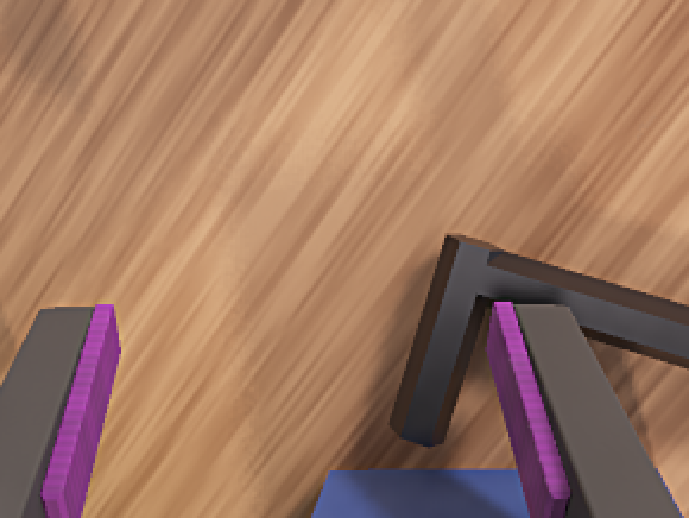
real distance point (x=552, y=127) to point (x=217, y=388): 6cm
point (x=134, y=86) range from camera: 12cm
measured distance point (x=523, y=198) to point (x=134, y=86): 5cm
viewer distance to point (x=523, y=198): 11cm
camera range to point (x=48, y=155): 12cm
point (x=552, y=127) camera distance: 11cm
